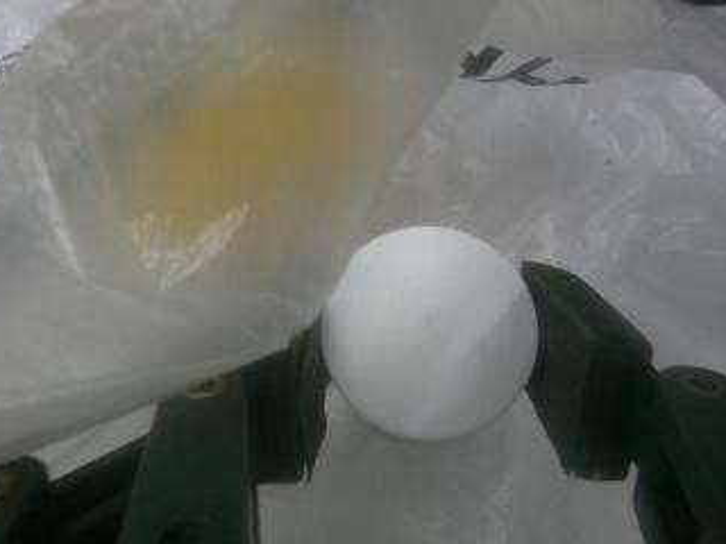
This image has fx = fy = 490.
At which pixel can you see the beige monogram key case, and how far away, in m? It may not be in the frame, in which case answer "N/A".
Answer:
N/A
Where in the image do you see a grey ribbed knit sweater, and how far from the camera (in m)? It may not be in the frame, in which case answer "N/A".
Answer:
N/A
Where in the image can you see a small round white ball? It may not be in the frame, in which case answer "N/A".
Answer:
<429, 329>
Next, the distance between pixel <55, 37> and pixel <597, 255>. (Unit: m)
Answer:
0.208
